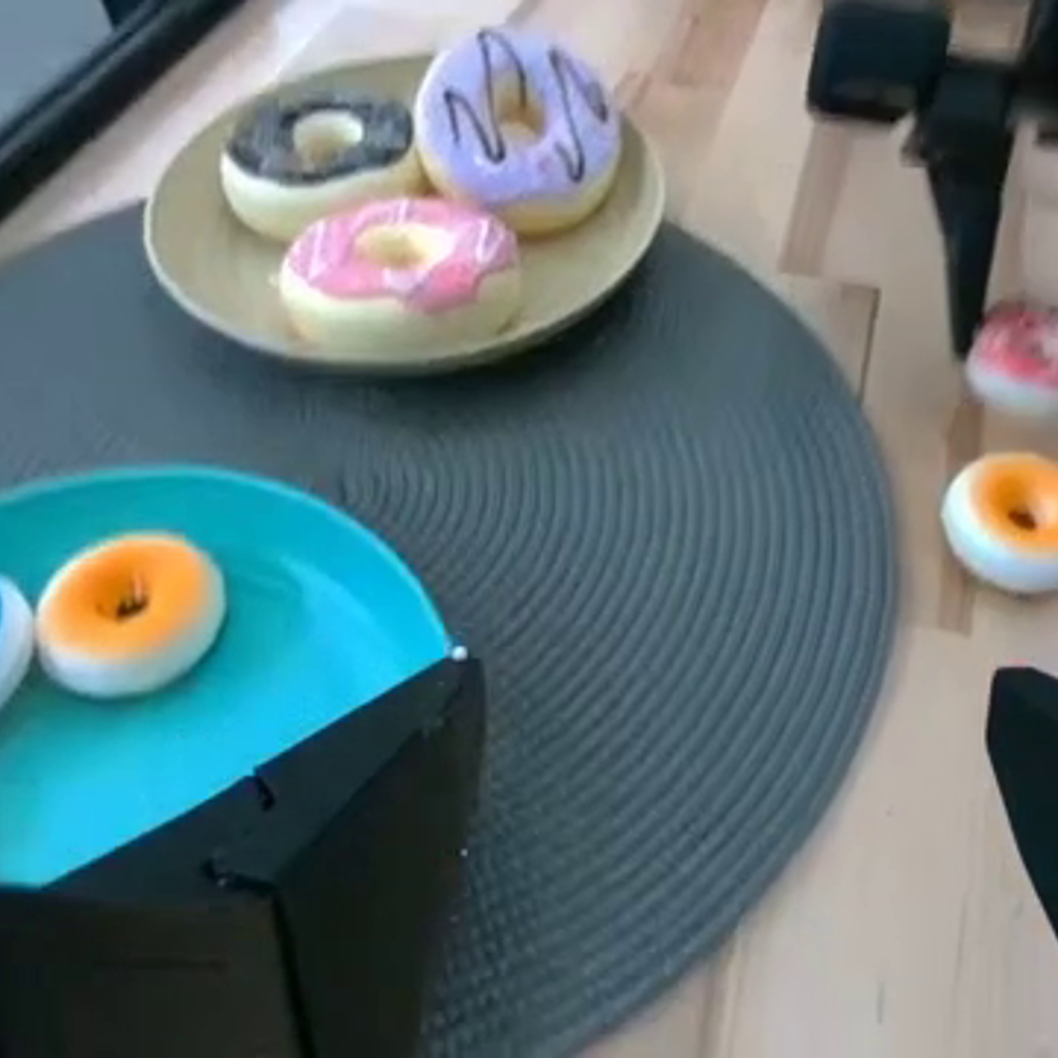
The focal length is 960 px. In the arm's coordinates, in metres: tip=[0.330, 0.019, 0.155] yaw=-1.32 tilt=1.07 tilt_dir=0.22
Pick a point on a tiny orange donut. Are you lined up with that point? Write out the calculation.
Tiny orange donut: at (1018, 501)
Going straight down, the gripper lands at: (678, 1036)
Gap right in the image ≈ 0.110 m
Gap up in the image ≈ 0.149 m
Image right, in the arm's axes = (cos(yaw), sin(yaw)) = (cos(-1.32), sin(-1.32)) = (0.248, -0.969)
Image up, in the arm's axes = (-sin(yaw), cos(yaw)) = (0.969, 0.248)
Move = gap right × image right + gap up × image up = 0.110 × (0.248, -0.969) + 0.149 × (0.969, 0.248) = (0.172, -0.070) m
New position = tip + move = (0.330, 0.019) + (0.172, -0.070) = (0.502, -0.051) m
Length of the move = √(0.172² + (-0.070)²) = 0.186 m
Lined up (within 0.02 m)? 0.186 ≥ 0.02, so no
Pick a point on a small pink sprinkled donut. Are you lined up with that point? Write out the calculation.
Small pink sprinkled donut: at (398, 280)
Going straight down, the gripper lands at: (678, 1036)
Gap right in the image ≈ -0.092 m
Gap up in the image ≈ 0.210 m
Image right, in the arm's axes = (cos(yaw), sin(yaw)) = (cos(-1.32), sin(-1.32)) = (0.248, -0.969)
Image up, in the arm's axes = (-sin(yaw), cos(yaw)) = (0.969, 0.248)
Move = gap right × image right + gap up × image up = -0.092 × (0.248, -0.969) + 0.210 × (0.969, 0.248) = (0.181, 0.141) m
New position = tip + move = (0.330, 0.019) + (0.181, 0.141) = (0.511, 0.160) m
Length of the move = √(0.181² + 0.141²) = 0.229 m
Lined up (within 0.02 m)? 0.229 ≥ 0.02, so no
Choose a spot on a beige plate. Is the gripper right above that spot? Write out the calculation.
Beige plate: at (216, 263)
Going straight down, the gripper lands at: (678, 1036)
Gap right in the image ≈ -0.175 m
Gap up in the image ≈ 0.260 m
Image right, in the arm's axes = (cos(yaw), sin(yaw)) = (cos(-1.32), sin(-1.32)) = (0.248, -0.969)
Image up, in the arm's axes = (-sin(yaw), cos(yaw)) = (0.969, 0.248)
Move = gap right × image right + gap up × image up = -0.175 × (0.248, -0.969) + 0.260 × (0.969, 0.248) = (0.209, 0.234) m
New position = tip + move = (0.330, 0.019) + (0.209, 0.234) = (0.539, 0.253) m
Length of the move = √(0.209² + 0.234²) = 0.314 m
Lined up (within 0.02 m)? 0.314 ≥ 0.02, so no
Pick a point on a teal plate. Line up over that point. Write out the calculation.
Teal plate: at (77, 774)
Going straight down, the gripper lands at: (678, 1036)
Gap right in the image ≈ -0.158 m
Gap up in the image ≈ 0.059 m
Image right, in the arm's axes = (cos(yaw), sin(yaw)) = (cos(-1.32), sin(-1.32)) = (0.248, -0.969)
Image up, in the arm's axes = (-sin(yaw), cos(yaw)) = (0.969, 0.248)
Move = gap right × image right + gap up × image up = -0.158 × (0.248, -0.969) + 0.059 × (0.969, 0.248) = (0.018, 0.168) m
New position = tip + move = (0.330, 0.019) + (0.018, 0.168) = (0.348, 0.187) m
Length of the move = √(0.018² + 0.168²) = 0.169 m
Lined up to begin with (within 0.02 m)? 0.169 ≥ 0.02, so no
